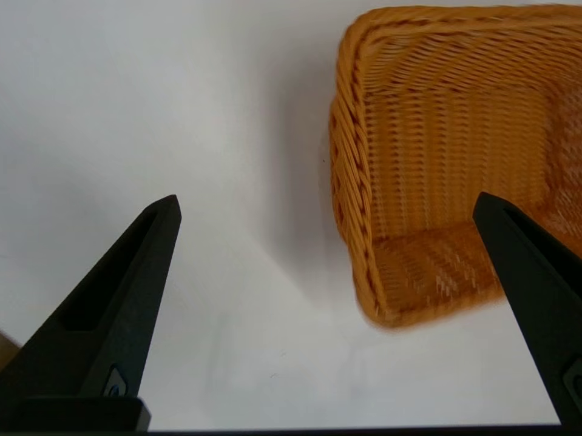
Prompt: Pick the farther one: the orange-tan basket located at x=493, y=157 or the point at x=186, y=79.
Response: The orange-tan basket located at x=493, y=157

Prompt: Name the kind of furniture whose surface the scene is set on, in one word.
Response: Table

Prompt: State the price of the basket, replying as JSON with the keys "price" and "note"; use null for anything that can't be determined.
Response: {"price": null, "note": "The price can't be told from the photo."}

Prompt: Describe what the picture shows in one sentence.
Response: An empty orange-brown woven basket sits on a smooth white surface, with two dark gripper fingers reaching in from the lower left and right edges.

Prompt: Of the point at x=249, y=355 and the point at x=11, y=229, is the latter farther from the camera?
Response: Nope

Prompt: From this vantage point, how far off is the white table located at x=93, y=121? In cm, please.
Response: Approximately 25.3cm

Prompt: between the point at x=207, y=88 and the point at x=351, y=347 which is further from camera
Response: The point at x=351, y=347

